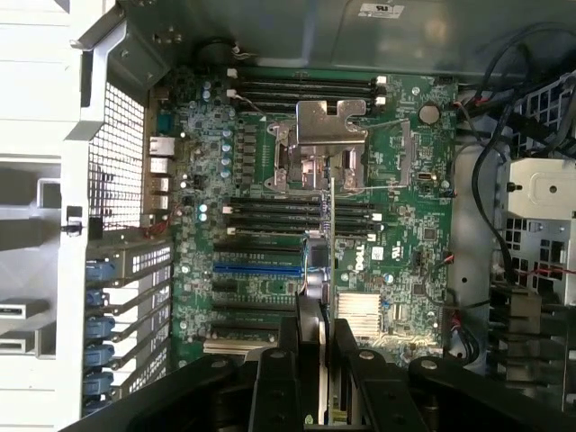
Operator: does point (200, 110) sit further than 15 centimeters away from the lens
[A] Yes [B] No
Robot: [A] Yes
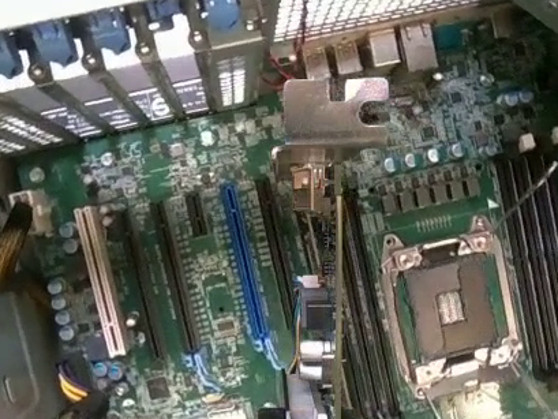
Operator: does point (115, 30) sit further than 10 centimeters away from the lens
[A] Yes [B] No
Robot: [A] Yes
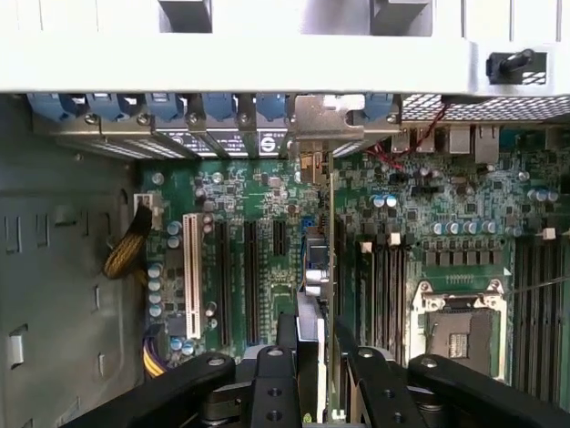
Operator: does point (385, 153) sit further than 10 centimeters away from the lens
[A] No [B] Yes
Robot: [B] Yes
